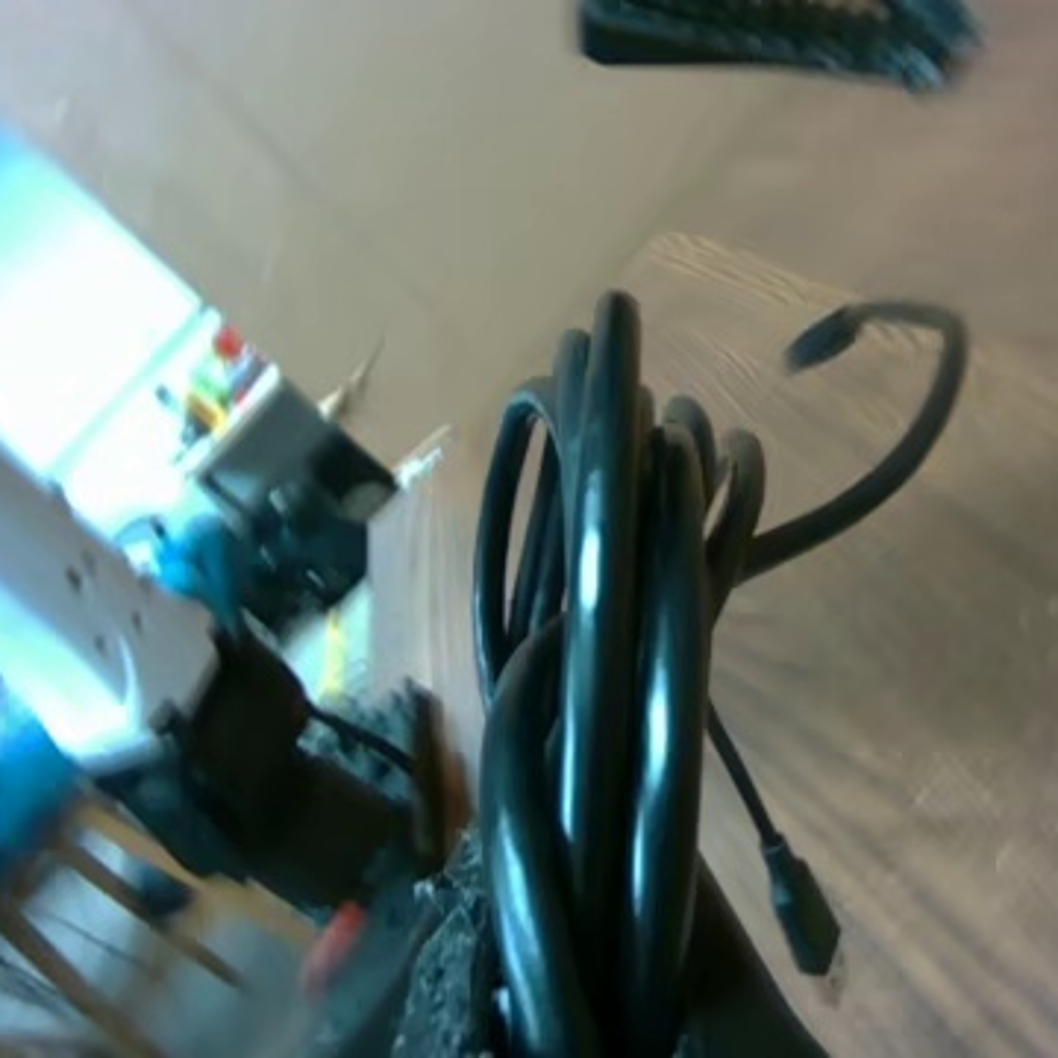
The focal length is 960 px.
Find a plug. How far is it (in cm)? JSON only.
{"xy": [812, 930], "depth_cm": 30.7}
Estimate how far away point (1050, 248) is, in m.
0.466
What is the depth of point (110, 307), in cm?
423.3
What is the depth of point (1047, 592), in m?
0.332
